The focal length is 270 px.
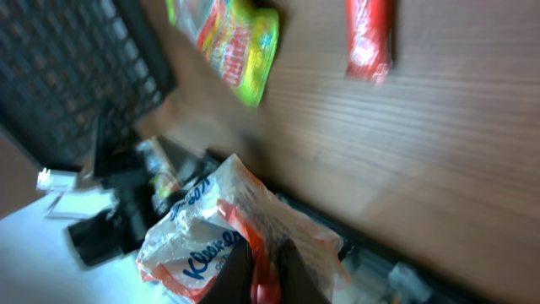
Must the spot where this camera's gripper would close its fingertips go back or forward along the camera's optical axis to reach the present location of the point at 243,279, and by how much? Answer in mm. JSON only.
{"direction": "back", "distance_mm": 29}

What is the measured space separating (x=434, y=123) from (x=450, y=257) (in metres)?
0.138

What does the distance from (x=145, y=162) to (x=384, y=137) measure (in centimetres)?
32.7

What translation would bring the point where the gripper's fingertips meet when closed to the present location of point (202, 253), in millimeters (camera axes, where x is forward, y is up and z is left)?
(6, -3, 24)

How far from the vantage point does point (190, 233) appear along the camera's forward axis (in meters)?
0.100

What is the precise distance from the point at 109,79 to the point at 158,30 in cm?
12.1

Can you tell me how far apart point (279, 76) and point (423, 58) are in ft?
0.483

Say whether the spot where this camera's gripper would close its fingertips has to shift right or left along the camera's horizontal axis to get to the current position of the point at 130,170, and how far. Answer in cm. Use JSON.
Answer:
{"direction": "left", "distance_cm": 18.2}

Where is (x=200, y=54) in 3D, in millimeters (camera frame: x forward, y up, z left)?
(399, 141, 98)

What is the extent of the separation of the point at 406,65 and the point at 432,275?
8.70 inches

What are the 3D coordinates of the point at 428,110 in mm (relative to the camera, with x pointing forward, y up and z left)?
(190, 28, -112)

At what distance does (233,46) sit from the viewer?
11.37 inches

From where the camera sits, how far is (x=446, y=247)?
0.800 feet

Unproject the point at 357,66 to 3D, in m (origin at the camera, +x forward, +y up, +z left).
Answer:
(0.203, 0.063, -0.067)

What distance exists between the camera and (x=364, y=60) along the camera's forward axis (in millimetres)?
195

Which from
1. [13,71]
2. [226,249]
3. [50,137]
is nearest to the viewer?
[226,249]

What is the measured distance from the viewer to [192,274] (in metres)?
0.104

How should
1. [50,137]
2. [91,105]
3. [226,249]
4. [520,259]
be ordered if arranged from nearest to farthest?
1. [226,249]
2. [520,259]
3. [50,137]
4. [91,105]

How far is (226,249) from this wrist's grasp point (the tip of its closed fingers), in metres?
0.015

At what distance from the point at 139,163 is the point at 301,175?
0.221m

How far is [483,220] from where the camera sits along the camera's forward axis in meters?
0.203

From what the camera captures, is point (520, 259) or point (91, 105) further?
point (91, 105)

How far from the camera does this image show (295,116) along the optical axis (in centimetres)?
30.8

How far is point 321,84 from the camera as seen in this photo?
25.3 cm

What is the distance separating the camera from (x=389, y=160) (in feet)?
0.789

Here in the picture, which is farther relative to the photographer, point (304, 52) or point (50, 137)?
point (50, 137)

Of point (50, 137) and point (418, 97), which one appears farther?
point (50, 137)
